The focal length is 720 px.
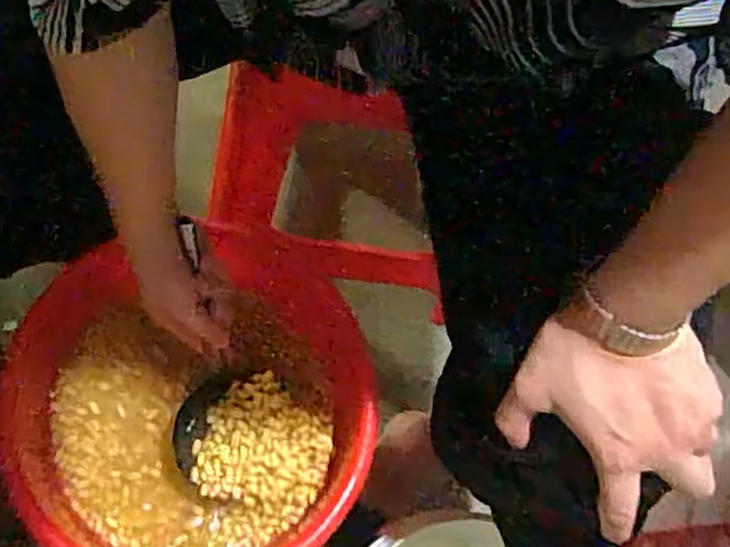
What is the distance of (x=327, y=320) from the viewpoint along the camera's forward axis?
71.8 cm

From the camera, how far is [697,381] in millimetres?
445

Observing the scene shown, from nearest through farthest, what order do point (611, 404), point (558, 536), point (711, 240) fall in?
1. point (711, 240)
2. point (611, 404)
3. point (558, 536)

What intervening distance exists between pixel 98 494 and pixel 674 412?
1.645 ft

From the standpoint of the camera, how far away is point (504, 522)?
67.6cm

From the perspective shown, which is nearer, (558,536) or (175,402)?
(558,536)

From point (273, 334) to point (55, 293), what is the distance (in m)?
0.240

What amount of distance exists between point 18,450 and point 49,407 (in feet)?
0.156

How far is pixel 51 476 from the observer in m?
0.669

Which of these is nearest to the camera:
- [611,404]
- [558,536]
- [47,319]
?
[611,404]

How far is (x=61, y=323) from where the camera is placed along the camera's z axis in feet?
2.353

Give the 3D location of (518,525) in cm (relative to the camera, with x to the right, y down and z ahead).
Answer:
(12.6, 21.3, 66.4)

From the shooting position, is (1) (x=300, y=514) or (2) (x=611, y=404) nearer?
(2) (x=611, y=404)

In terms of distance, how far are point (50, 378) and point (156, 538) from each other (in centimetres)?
18.6

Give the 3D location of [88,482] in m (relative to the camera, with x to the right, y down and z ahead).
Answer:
(-0.264, 0.197, 0.676)

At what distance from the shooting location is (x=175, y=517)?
678 millimetres

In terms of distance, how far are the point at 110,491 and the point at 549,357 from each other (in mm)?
445

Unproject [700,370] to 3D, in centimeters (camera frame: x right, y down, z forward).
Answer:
(18.7, 5.3, 44.7)

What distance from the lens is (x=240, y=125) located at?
70.2 centimetres

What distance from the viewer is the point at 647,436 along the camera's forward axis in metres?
0.441

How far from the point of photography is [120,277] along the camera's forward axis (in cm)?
74.3

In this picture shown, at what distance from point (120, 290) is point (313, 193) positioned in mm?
230

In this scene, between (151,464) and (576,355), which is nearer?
(576,355)
